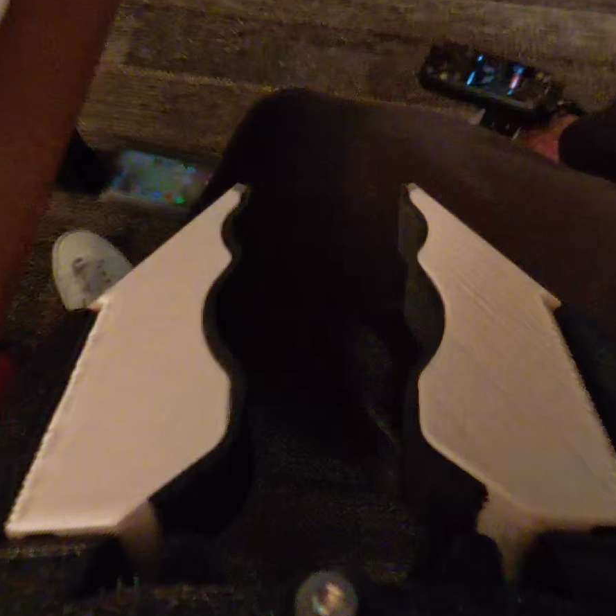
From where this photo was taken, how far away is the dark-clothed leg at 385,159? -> Along the camera's viewing axis, the dark-clothed leg at 385,159 is 30.3 centimetres out.
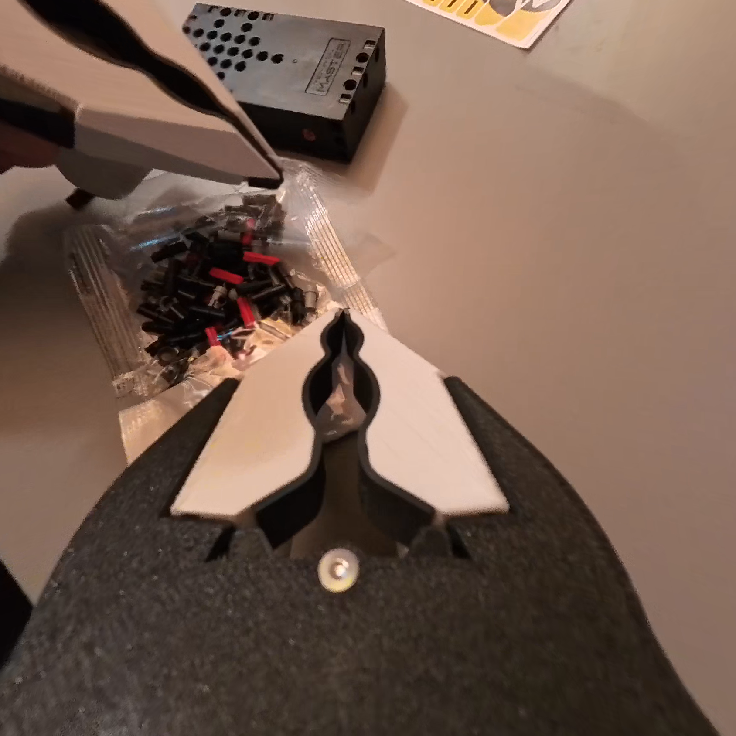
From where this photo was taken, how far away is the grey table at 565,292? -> Along the camera's viewing axis, the grey table at 565,292 is 15.0 centimetres out.
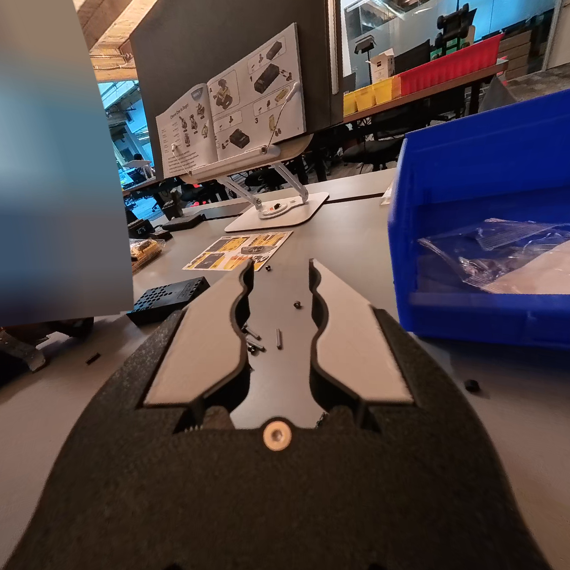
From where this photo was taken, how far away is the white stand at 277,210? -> Along the camera's viewing axis, the white stand at 277,210 is 53.8 centimetres out.
